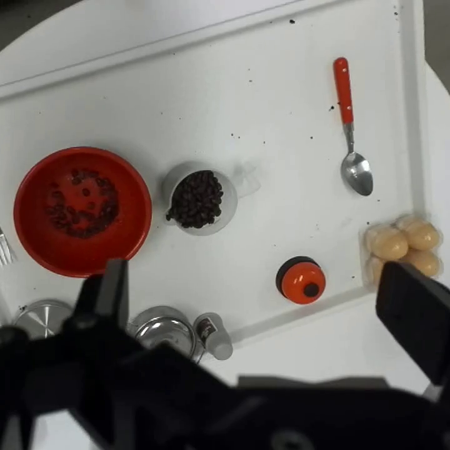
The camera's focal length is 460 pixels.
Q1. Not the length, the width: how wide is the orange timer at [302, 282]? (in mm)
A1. Roughly 69 millimetres

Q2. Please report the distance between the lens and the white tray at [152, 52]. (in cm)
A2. Roughly 54.8 centimetres

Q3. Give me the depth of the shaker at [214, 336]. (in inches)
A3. Roughly 25.1 inches

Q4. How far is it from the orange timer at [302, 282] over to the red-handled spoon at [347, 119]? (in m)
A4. Roughly 0.235 metres

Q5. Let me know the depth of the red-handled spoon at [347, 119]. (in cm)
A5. Roughly 62.6 centimetres

